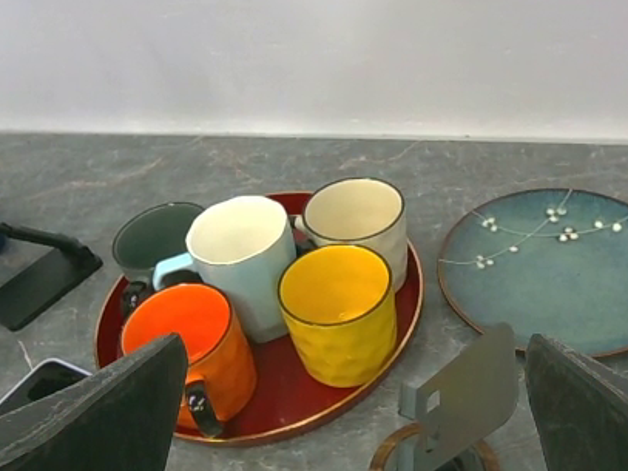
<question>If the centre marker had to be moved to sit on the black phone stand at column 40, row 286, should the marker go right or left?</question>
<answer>left</answer>
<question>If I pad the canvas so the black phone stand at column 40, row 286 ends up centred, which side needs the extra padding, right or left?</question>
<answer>left</answer>
